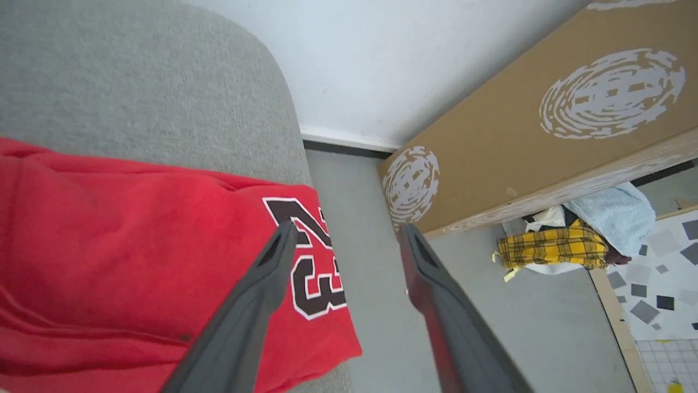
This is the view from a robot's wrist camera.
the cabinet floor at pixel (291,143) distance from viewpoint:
No cabinet floor in this image
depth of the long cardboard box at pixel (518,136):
0.507 m
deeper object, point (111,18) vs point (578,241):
Point (578,241)
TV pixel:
TV not found
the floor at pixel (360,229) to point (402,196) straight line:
0.158 m
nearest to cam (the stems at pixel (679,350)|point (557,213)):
Not in view
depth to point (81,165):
0.139 m
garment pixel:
(136,245)
